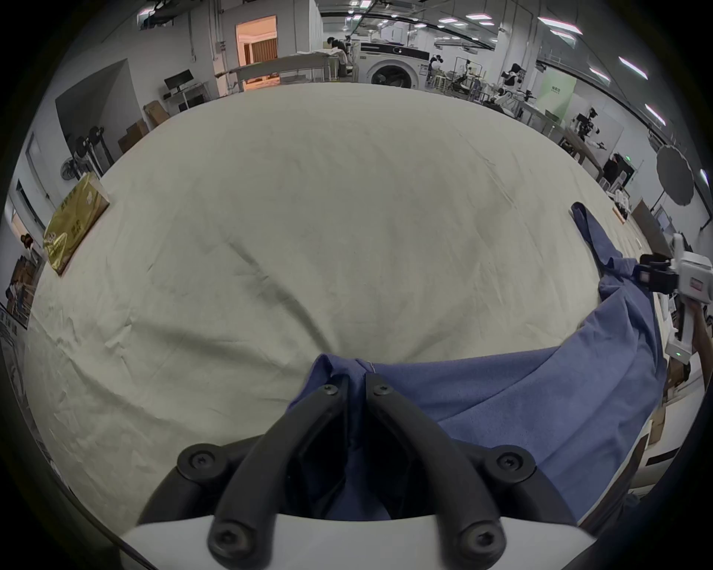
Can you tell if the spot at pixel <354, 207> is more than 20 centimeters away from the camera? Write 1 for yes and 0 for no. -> 0
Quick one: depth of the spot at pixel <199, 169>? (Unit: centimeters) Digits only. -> 18.3
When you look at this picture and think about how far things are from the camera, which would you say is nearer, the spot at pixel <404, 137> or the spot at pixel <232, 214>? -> spot at pixel <232, 214>
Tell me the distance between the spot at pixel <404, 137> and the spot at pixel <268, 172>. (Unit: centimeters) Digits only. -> 18.1
